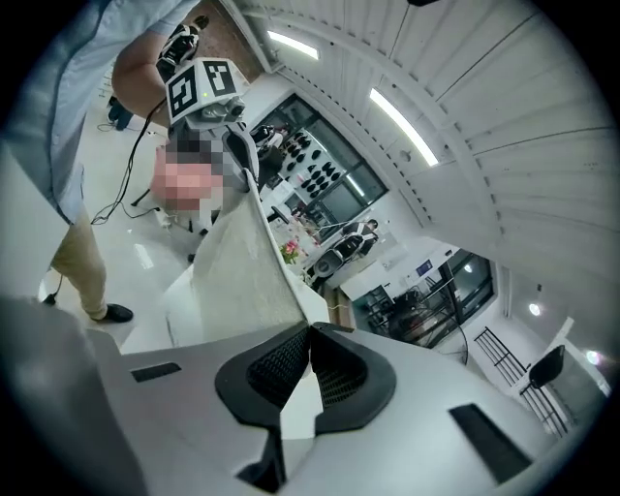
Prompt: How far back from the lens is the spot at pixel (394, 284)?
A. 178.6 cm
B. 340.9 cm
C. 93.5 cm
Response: B. 340.9 cm

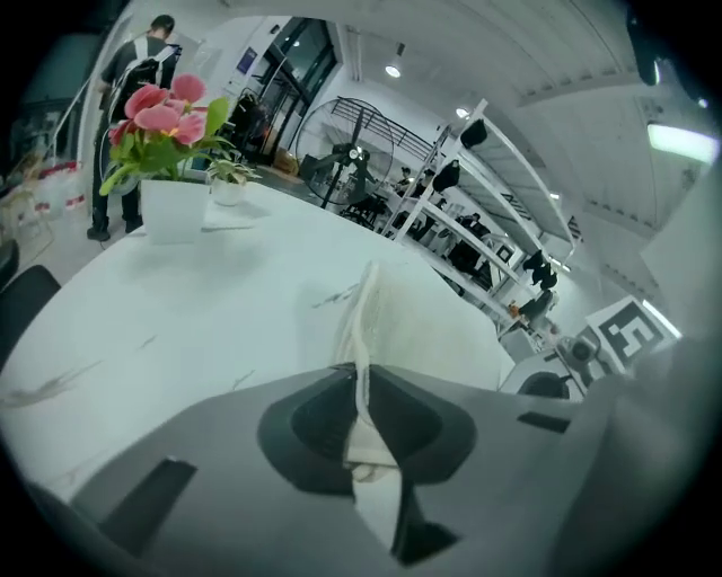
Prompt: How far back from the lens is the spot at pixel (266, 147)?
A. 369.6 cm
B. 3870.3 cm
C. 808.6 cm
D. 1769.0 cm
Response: A. 369.6 cm

